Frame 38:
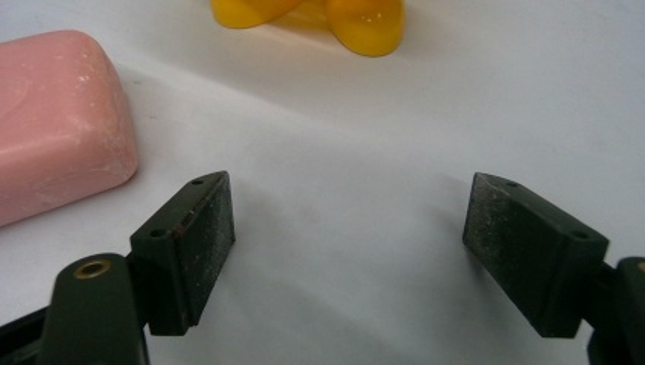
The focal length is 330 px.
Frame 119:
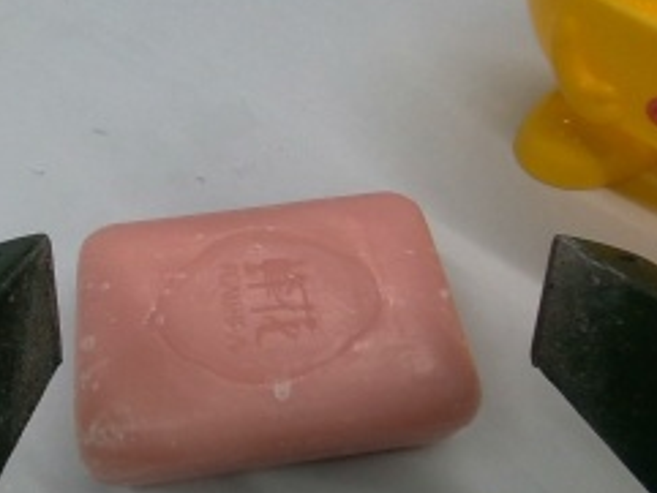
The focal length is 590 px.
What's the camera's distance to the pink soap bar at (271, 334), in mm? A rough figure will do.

Approximately 114mm.

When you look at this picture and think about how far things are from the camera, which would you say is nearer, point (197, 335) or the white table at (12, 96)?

I'd say point (197, 335).

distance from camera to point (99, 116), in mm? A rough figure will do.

About 177mm from the camera.

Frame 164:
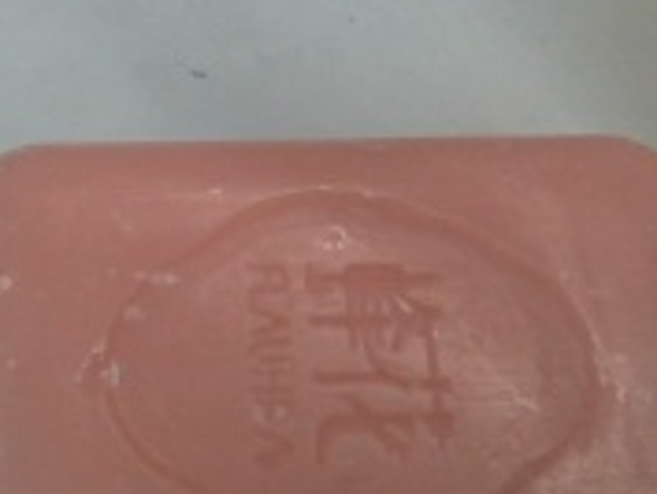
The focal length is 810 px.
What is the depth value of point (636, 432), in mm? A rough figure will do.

About 71mm from the camera.

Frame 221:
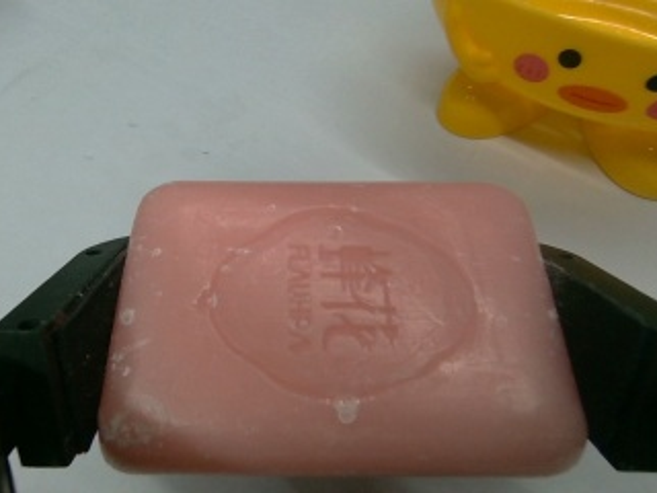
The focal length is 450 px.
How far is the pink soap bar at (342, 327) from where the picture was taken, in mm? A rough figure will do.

Its depth is about 70mm.

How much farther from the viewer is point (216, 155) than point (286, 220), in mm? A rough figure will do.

By about 92mm.

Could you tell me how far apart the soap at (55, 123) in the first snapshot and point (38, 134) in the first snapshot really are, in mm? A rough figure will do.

That's roughly 5mm.

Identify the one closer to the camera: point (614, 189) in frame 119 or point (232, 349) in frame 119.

Point (232, 349) in frame 119 is closer.

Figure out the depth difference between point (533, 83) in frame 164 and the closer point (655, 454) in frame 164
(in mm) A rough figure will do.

Point (533, 83) in frame 164 is farther by 55mm.

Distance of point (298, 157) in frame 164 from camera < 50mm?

no

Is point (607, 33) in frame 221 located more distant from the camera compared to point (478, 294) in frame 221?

yes

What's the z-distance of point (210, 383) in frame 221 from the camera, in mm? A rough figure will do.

Estimated at 65mm.

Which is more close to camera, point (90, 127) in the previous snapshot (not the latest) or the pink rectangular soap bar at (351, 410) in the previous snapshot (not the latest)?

The pink rectangular soap bar at (351, 410) in the previous snapshot (not the latest) is closest.

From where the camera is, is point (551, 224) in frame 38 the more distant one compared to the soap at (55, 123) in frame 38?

no

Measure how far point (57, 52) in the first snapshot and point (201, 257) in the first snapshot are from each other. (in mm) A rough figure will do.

Estimated: 85mm.

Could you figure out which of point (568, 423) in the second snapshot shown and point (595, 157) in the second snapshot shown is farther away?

Point (595, 157) in the second snapshot shown is the farther one.

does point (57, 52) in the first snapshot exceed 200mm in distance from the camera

no

